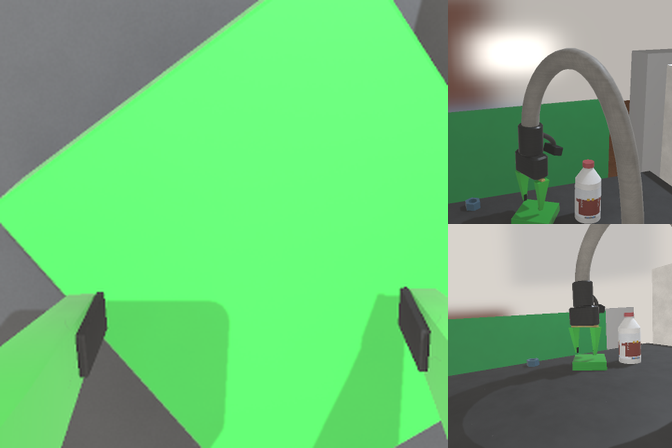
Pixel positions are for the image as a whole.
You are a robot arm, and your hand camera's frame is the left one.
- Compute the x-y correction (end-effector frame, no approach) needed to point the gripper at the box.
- Go 0.9 cm to the right and 1.3 cm up.
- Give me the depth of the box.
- That's 15.1 cm.
